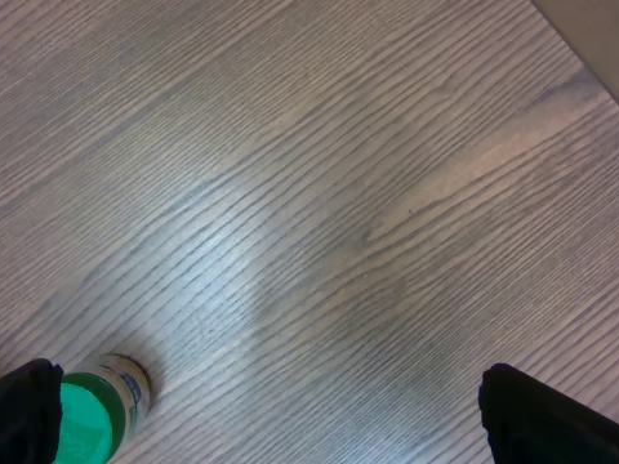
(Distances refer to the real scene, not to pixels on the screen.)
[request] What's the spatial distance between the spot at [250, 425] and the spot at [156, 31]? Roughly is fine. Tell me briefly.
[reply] Just about 351 mm.
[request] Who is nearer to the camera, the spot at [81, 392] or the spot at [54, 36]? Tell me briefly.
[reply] the spot at [81, 392]
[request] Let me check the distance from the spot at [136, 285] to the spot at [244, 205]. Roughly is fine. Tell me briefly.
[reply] I get 114 mm.
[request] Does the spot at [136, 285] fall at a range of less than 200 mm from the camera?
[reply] No
